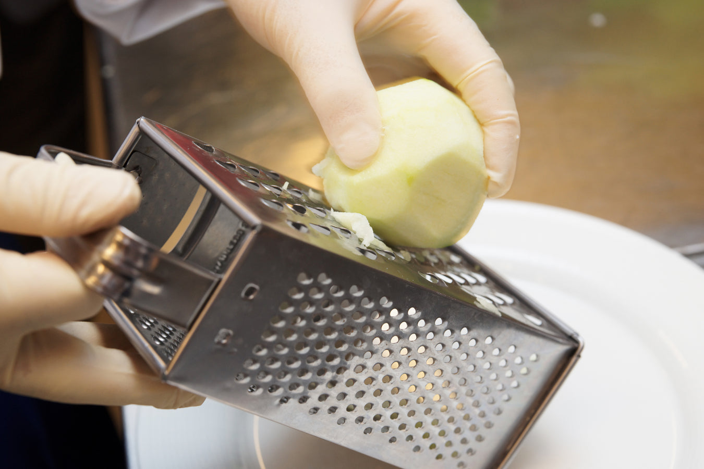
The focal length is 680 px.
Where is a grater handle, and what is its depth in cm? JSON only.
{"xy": [133, 267], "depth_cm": 21.7}
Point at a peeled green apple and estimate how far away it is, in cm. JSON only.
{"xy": [415, 169], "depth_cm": 28.1}
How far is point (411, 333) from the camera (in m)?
0.281
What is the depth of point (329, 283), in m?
0.254
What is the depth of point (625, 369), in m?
0.367
